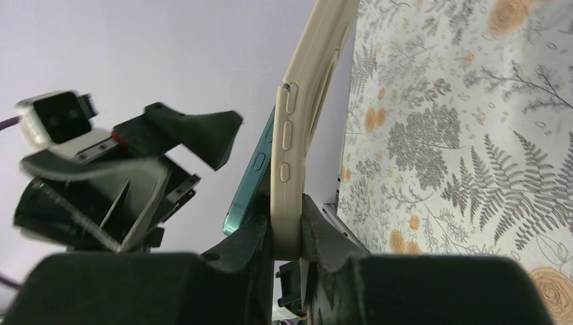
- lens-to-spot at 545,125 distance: 0.223 meters
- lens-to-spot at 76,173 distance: 0.205 meters
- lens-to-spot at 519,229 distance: 0.241 meters
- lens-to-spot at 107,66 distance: 0.636 meters
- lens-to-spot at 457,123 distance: 0.314 meters
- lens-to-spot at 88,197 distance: 0.219 meters
